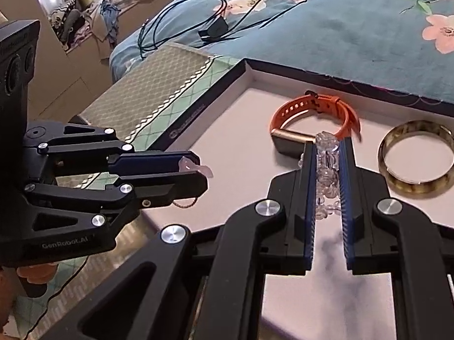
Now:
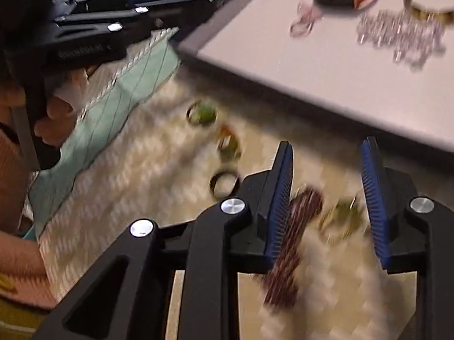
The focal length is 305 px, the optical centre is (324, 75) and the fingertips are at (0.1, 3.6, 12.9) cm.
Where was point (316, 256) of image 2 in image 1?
out of view
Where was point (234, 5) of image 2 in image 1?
[190, 135]
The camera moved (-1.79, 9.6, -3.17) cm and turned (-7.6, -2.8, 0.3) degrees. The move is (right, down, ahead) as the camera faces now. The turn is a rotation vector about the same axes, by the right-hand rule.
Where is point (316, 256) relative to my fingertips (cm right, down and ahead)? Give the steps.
Same point in image 1: out of view, so can't triangulate
Estimated depth ≈ 13.3 cm
Right of the camera ≈ -0.4 cm
Down from the camera ≈ 9.1 cm
From the fingertips = (right, down, depth) - fingertips = (-0.4, 9.1, 13.3) - (0.1, 3.6, 12.9) = (-0.5, 5.5, 0.4) cm
Between the fingers? no
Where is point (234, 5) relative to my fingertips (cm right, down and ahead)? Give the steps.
Same point in image 1: (190, 135)
Lens distortion: too large to triangulate
Estimated depth ≈ 31.3 cm
Right of the camera ≈ -9.8 cm
Down from the camera ≈ -7.5 cm
From the fingertips = (right, down, depth) - fingertips = (-9.8, -7.5, 31.3) - (0.1, 3.6, 12.9) = (-9.9, -11.1, 18.4) cm
Between the fingers? no
